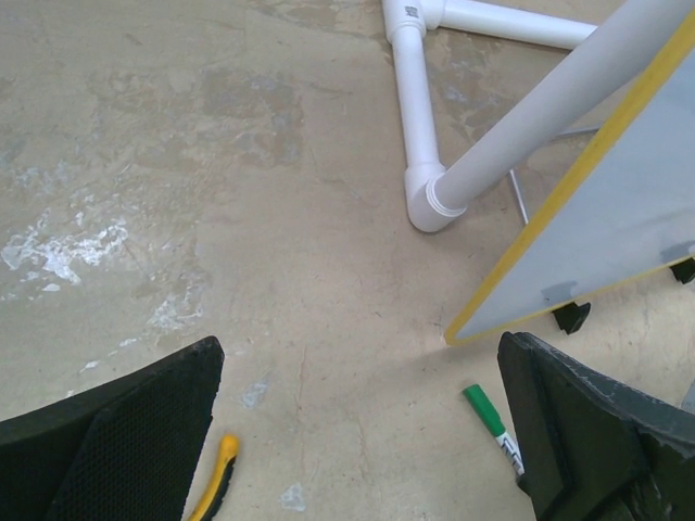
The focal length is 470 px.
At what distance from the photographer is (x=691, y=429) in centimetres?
6.9

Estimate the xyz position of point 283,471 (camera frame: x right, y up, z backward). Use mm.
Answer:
(-40, -135, -300)

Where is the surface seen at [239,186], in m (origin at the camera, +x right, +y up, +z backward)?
(-0.076, 0.053, -0.343)

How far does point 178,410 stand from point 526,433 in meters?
0.09

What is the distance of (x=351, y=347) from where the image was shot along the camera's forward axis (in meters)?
0.33

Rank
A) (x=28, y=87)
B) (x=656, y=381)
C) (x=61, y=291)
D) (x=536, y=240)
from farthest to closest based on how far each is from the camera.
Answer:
(x=656, y=381), (x=28, y=87), (x=61, y=291), (x=536, y=240)

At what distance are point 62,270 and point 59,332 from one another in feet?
0.12

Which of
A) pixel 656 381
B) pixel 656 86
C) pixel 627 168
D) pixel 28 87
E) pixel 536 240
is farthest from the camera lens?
pixel 656 381

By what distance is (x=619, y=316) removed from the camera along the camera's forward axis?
390 mm

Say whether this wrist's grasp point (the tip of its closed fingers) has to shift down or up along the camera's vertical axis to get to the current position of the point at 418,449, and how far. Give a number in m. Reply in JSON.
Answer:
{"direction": "down", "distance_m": 0.107}

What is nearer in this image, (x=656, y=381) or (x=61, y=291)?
(x=61, y=291)

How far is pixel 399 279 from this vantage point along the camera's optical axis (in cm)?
35.2

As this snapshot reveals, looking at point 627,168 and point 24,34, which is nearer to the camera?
point 627,168

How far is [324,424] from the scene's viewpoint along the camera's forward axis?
31.3cm

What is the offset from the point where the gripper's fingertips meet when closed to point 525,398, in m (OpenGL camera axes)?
(0.039, -0.010, 0.032)

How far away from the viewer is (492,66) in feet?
1.40

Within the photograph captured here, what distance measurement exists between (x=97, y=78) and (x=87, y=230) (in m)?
0.11

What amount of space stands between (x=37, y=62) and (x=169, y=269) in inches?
6.61

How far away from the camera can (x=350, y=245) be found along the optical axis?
350mm

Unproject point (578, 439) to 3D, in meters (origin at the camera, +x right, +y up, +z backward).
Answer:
(0.043, -0.033, -0.082)

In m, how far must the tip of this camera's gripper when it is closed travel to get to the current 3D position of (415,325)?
0.20

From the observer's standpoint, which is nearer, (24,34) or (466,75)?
(24,34)

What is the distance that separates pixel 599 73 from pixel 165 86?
0.29m

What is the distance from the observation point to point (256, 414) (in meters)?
0.31

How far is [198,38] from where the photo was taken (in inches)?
14.39

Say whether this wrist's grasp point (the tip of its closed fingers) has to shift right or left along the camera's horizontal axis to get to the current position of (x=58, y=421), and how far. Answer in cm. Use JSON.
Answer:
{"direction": "left", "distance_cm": 5.3}

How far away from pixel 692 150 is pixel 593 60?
0.06m
